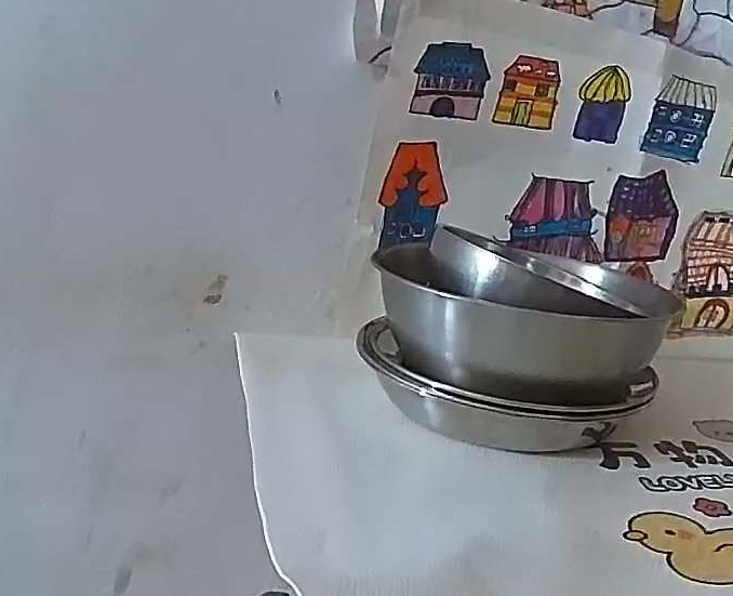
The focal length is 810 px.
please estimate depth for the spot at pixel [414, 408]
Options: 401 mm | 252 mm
401 mm
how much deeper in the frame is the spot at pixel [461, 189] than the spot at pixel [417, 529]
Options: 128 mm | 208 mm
208 mm
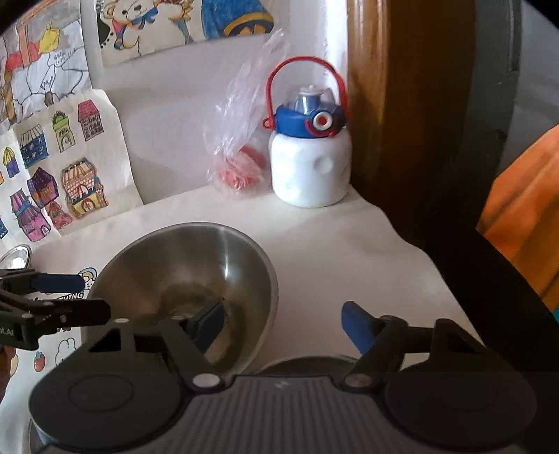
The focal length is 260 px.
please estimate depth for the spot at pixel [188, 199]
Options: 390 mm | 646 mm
390 mm
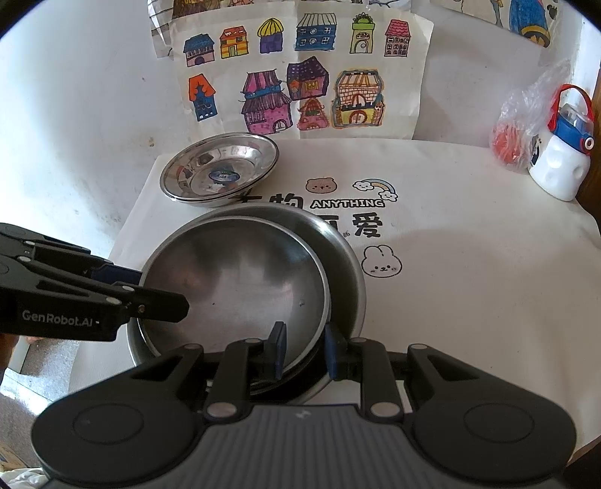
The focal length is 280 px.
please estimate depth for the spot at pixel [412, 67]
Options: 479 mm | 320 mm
320 mm
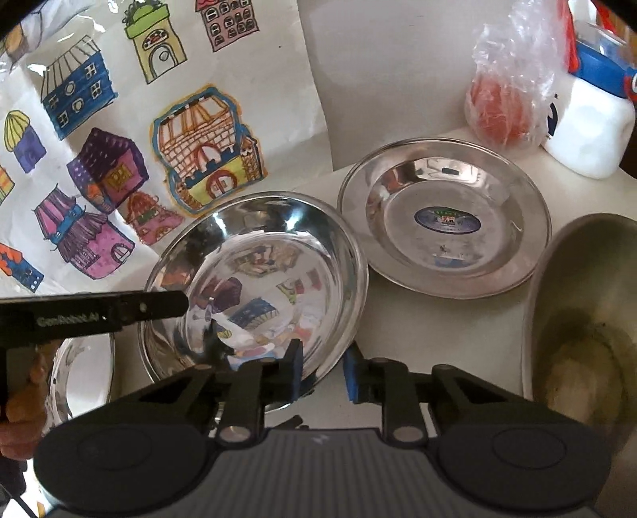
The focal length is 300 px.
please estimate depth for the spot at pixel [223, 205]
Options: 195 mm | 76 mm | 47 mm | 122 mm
195 mm
